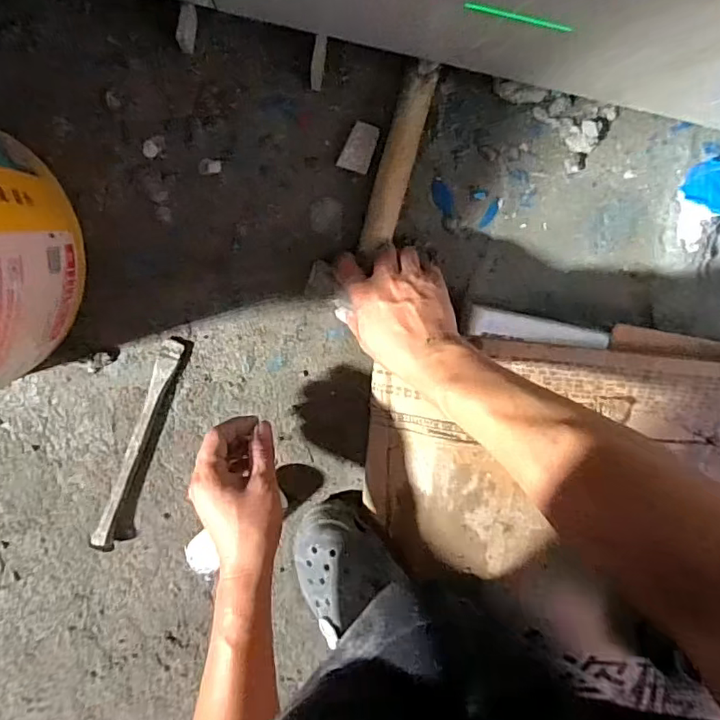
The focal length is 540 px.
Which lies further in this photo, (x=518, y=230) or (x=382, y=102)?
(x=518, y=230)

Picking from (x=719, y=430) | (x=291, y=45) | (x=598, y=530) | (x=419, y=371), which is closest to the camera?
(x=598, y=530)

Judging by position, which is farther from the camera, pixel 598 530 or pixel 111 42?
pixel 111 42

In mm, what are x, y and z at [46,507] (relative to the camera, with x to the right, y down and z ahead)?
(-348, 160, 580)

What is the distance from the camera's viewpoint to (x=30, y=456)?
56.5 cm

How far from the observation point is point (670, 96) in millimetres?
479

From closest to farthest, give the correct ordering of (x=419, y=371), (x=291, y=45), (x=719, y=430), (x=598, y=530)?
(x=598, y=530), (x=419, y=371), (x=291, y=45), (x=719, y=430)

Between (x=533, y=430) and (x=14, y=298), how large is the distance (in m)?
0.389

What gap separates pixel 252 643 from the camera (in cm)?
43.7

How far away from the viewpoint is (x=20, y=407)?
55.5 cm

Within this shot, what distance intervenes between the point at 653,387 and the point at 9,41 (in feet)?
2.305

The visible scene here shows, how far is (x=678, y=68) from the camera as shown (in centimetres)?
41.3

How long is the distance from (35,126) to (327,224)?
30.6 centimetres

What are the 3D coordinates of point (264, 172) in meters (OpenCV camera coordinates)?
(-0.098, -0.190, 0.525)

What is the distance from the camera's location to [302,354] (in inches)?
22.60

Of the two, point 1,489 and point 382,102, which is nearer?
point 382,102

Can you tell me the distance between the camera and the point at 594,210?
57.3cm

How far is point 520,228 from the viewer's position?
564 millimetres

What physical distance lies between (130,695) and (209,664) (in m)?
0.291

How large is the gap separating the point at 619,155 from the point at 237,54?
394 mm

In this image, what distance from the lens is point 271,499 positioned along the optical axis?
0.461m

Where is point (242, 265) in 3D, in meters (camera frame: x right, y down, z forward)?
(-0.125, -0.100, 0.547)

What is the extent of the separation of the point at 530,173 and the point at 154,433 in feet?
1.564
